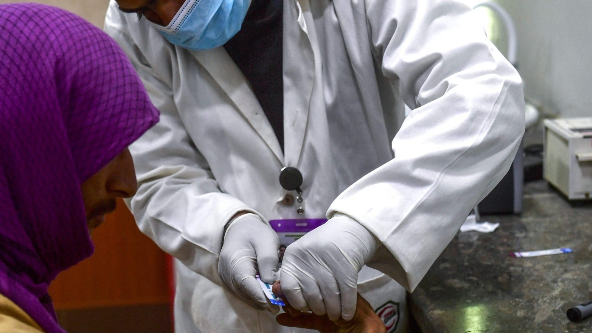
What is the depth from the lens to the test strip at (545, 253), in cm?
130.8
